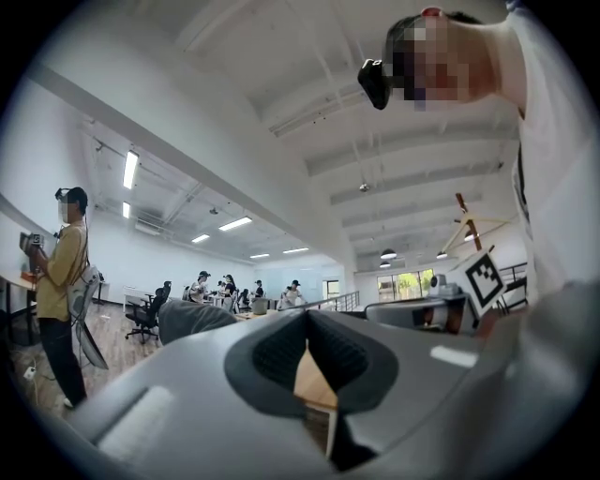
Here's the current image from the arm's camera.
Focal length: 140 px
Between the garment at pixel (x=191, y=318) and the spot at pixel (x=382, y=150), the one that comes first in depth is the garment at pixel (x=191, y=318).
A straight line from the spot at pixel (x=370, y=294) to the garment at pixel (x=191, y=318) would be 6.76 meters long.
From the lens, the spot at pixel (x=230, y=271) is about 6.46 meters away.
The camera's distance to the spot at pixel (x=415, y=163) comes out to 2.76 meters.
The distance between the lens and the spot at pixel (x=370, y=294) is 5.85 meters.
The spot at pixel (x=324, y=245) has a depth from the camera of 3.57 meters.
Looking at the spot at pixel (x=406, y=253) and the spot at pixel (x=259, y=163), what sits nearer the lens is the spot at pixel (x=259, y=163).
The distance of the spot at pixel (x=259, y=163) from the spot at pixel (x=382, y=150) is about 2.37 meters.
